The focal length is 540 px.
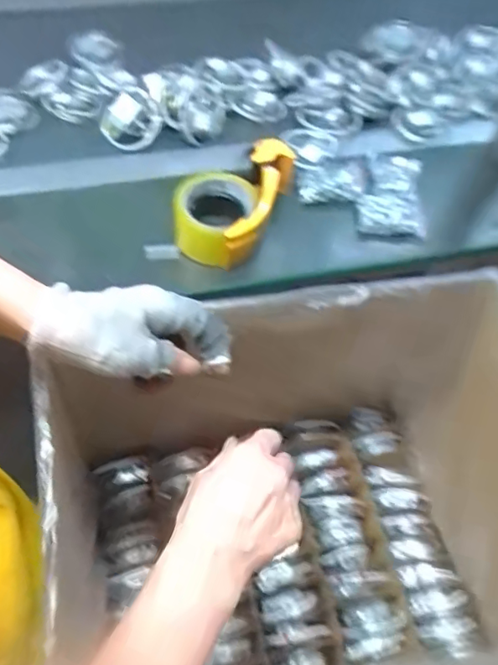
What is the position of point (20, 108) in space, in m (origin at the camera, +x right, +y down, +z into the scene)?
(-0.325, -0.317, 0.768)

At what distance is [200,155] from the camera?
2.468 ft

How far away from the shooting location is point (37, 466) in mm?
379

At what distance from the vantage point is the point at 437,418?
2.146 ft

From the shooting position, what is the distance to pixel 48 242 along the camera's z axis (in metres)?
0.67

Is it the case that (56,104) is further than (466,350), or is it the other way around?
(56,104)

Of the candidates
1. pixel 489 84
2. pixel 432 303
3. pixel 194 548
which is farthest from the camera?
pixel 489 84

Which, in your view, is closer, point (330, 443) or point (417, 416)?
point (417, 416)

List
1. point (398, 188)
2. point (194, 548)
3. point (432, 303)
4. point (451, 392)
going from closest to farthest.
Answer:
1. point (194, 548)
2. point (432, 303)
3. point (451, 392)
4. point (398, 188)

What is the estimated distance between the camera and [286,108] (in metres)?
0.81

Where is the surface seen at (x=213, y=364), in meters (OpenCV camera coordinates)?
(-0.026, 0.023, 0.392)

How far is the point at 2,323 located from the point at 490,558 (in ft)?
2.19

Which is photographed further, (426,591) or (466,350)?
(426,591)

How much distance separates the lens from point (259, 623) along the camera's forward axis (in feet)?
1.96

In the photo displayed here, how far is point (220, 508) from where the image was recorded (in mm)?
341

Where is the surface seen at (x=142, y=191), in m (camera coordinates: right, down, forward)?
(-0.145, -0.191, 0.741)

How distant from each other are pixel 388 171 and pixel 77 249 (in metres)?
0.43

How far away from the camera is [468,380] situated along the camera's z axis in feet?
1.92

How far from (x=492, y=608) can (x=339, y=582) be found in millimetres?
248

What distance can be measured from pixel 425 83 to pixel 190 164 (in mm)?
369

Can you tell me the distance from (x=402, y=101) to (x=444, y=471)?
0.54 m

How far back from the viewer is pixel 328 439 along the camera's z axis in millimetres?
735

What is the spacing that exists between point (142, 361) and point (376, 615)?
459 mm
